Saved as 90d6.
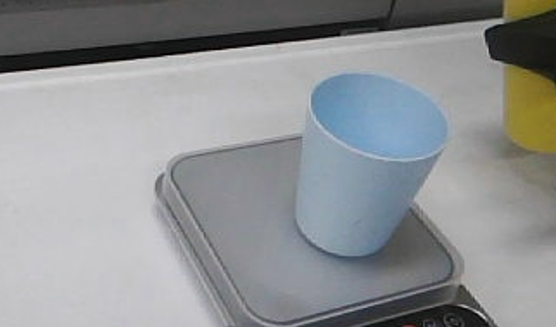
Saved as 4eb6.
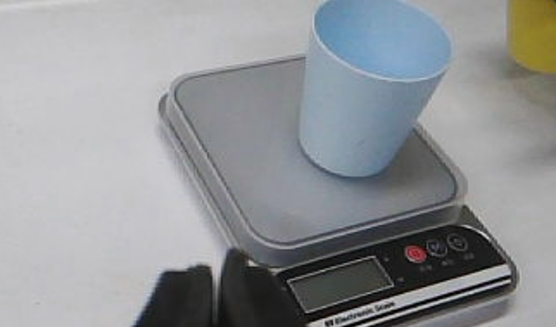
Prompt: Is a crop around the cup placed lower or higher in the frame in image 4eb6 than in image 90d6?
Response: higher

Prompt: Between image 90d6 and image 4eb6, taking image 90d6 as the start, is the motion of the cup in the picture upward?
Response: yes

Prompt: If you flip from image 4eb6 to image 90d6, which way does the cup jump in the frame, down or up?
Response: down

